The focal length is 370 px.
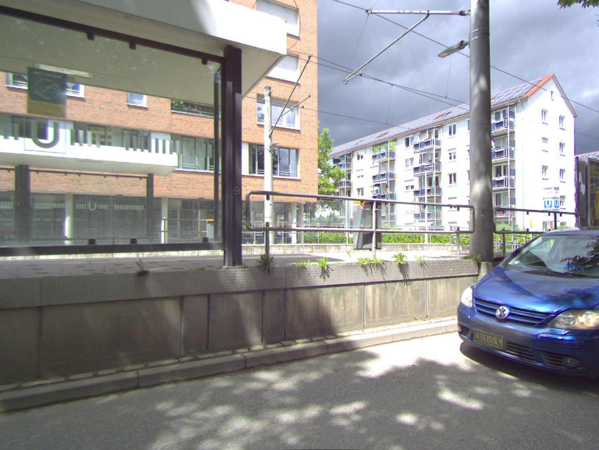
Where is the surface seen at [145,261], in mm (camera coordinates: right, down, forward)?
(-1812, 419, 4508)

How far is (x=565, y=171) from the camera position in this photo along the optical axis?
38.7 m

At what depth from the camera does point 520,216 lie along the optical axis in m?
34.9

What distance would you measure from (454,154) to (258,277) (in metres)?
42.4

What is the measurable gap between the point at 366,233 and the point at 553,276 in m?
2.42

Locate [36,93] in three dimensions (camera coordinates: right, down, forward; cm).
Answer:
(-245, -118, 366)

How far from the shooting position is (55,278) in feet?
11.5

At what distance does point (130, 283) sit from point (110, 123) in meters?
1.53

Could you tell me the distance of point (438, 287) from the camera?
5697 mm

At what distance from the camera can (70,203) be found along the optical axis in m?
3.70

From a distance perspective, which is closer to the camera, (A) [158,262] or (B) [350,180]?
(A) [158,262]

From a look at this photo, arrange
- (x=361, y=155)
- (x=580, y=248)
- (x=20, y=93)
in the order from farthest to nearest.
(x=361, y=155) → (x=580, y=248) → (x=20, y=93)

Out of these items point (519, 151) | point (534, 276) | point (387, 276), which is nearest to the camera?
point (534, 276)

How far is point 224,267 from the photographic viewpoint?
4.19m

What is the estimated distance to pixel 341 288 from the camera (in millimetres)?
4919

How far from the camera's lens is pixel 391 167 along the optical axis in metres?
50.8

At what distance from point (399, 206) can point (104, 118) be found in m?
48.0

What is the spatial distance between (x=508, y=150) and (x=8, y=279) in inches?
1565

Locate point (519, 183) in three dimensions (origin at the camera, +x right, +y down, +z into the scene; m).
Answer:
(21.78, -3.96, 35.08)

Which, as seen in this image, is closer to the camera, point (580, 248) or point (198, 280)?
point (198, 280)

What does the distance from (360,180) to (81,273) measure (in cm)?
5452

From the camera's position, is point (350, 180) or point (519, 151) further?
point (350, 180)

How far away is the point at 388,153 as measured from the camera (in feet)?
163
